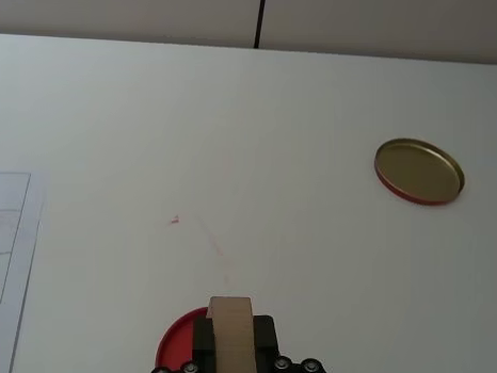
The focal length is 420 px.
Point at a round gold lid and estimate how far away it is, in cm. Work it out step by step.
Location: (418, 171)
Endpoints: (376, 151), (459, 192)
Size in pixels = sqrt((459 - 376)**2 + (192 - 151)**2) = 93 px
Actual size ~ 6.9 cm
Depth = focal length * actual size / size in pixels = 420 * 6.9 / 93 = 31.2 cm
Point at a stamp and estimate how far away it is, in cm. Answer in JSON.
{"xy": [233, 362], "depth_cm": 16.0}
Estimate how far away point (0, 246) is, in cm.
26.4
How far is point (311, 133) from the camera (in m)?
0.348
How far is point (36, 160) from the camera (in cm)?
31.0
